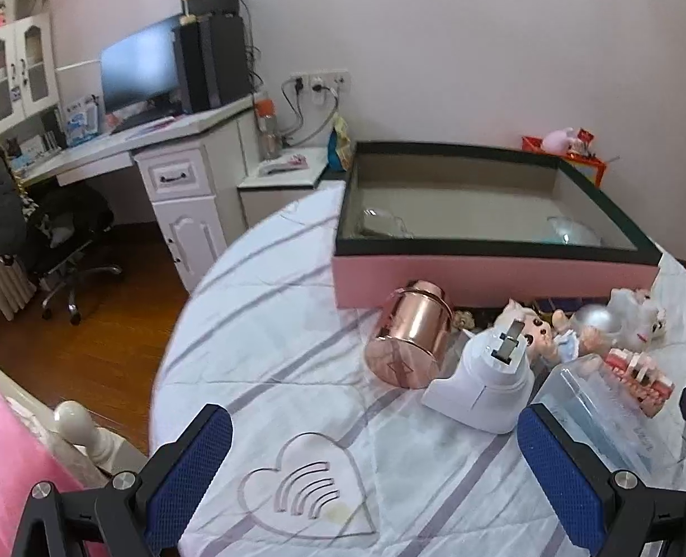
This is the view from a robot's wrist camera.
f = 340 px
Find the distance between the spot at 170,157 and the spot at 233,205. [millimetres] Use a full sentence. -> From the spot at 170,157 to the spot at 233,205 it is 311 millimetres.
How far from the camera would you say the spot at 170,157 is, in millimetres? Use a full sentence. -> From the lens, the spot at 170,157 is about 993 millimetres away.
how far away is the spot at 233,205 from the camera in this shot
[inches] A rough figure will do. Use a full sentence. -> Along the camera's viewing axis, the spot at 233,205 is 48 inches out.
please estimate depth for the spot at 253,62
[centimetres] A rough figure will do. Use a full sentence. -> Looking through the camera, the spot at 253,62 is about 124 centimetres away.
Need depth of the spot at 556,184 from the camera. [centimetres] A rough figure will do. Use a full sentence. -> The camera is separated from the spot at 556,184 by 39 centimetres.
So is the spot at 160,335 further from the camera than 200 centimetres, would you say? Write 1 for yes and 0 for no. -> 0
